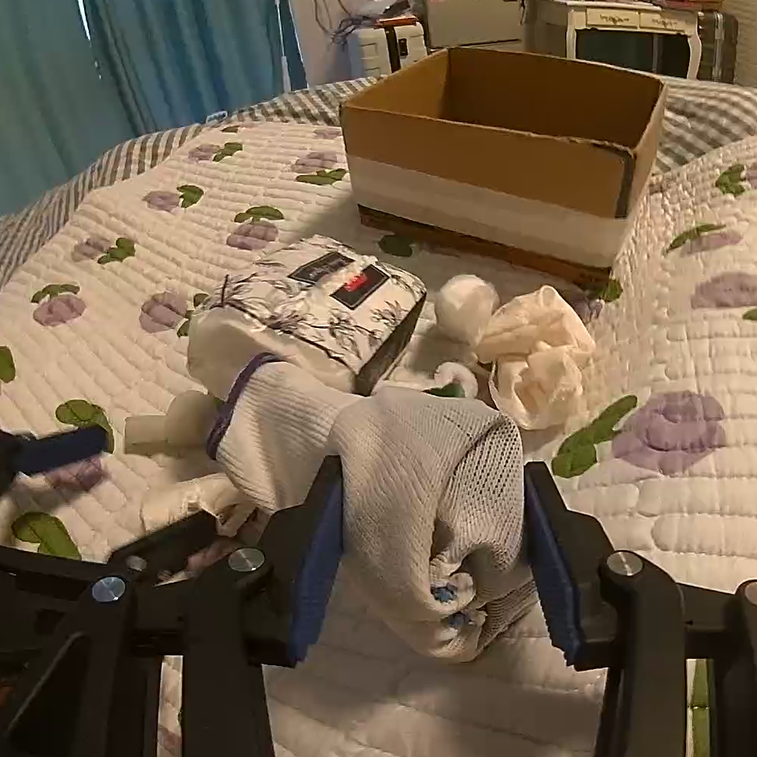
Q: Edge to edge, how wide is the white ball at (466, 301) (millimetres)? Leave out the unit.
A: 33
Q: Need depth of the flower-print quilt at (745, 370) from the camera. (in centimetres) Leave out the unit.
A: 16.8
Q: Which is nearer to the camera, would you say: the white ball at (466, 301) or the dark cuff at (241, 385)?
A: dark cuff
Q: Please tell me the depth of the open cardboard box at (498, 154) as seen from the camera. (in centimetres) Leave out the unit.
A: 28.1
